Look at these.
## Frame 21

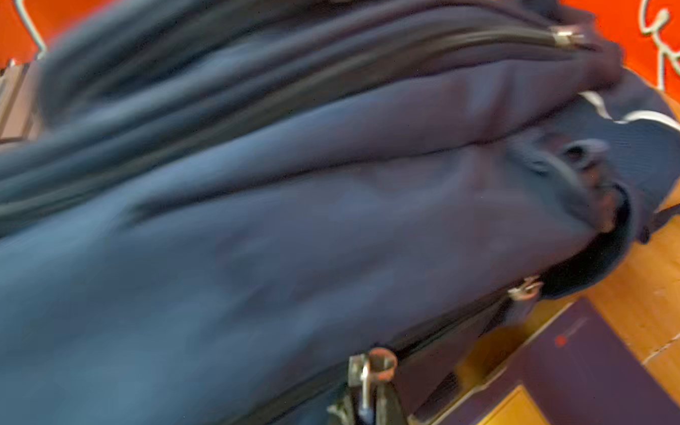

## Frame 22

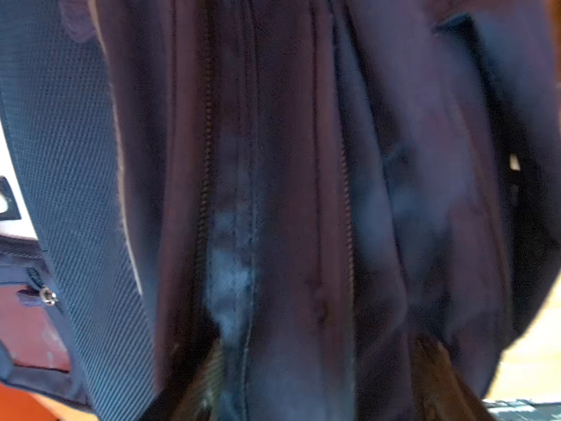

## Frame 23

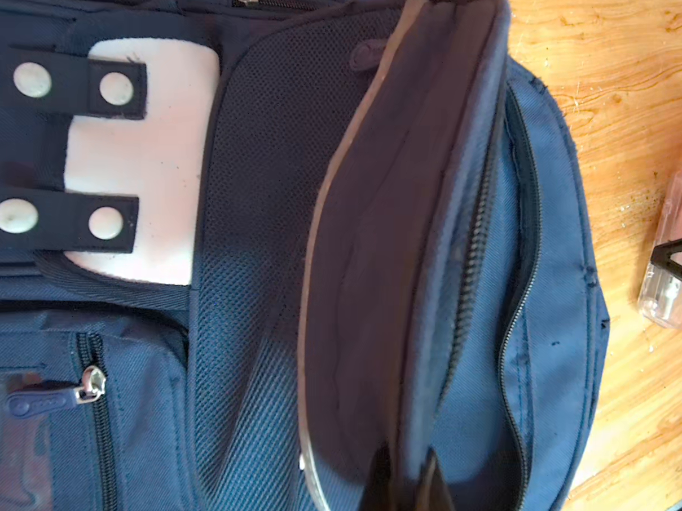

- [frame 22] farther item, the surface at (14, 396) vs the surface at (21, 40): the surface at (14, 396)
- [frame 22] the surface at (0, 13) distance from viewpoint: 137 mm
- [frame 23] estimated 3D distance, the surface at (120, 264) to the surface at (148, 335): 34 mm
